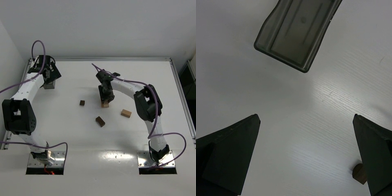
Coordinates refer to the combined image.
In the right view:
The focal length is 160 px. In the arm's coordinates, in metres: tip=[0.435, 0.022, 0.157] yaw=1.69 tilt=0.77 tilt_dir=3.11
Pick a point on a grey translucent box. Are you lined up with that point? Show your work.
Grey translucent box: pixel (297, 33)
Going straight down, the gripper lands at: (297, 99)
Offset right in the picture: about 0.001 m
Offset up in the picture: about 0.115 m
Picture right, in the arm's axes = (cos(yaw), sin(yaw)) = (cos(1.69), sin(1.69)) = (-0.119, 0.993)
Picture up, in the arm's axes = (-sin(yaw), cos(yaw)) = (-0.993, -0.119)
Move = offset right * picture right + offset up * picture up = 0.001 * (-0.119, 0.993) + 0.115 * (-0.993, -0.119) = (-0.114, -0.013) m
Target = tip + move = (0.435, 0.022) + (-0.114, -0.013) = (0.321, 0.009) m
Length of the move = sqrt((-0.114)^2 + (-0.013)^2) = 0.115 m
Lined up (within 0.02 m)? 0.115 >= 0.02, so no
